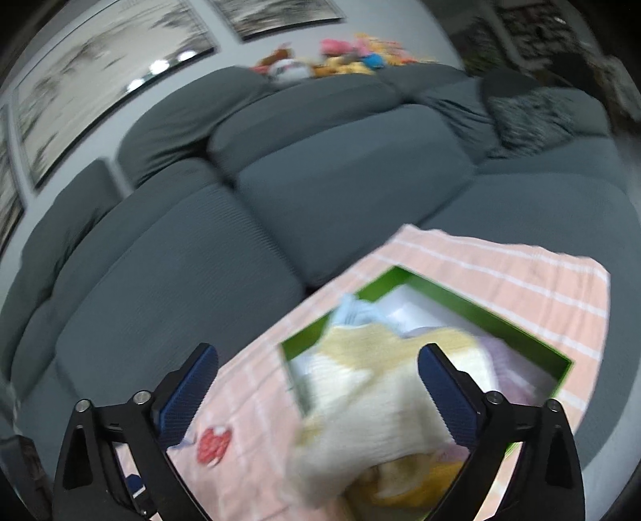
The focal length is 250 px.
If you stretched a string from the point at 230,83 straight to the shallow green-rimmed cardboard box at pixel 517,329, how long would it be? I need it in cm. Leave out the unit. 90.7
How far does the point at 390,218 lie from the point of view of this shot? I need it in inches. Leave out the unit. 21.5
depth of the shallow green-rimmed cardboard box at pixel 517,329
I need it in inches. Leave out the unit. 6.3
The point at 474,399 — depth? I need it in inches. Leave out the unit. 2.4
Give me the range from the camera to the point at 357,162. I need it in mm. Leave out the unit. 536
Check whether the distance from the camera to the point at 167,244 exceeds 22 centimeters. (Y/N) Y.
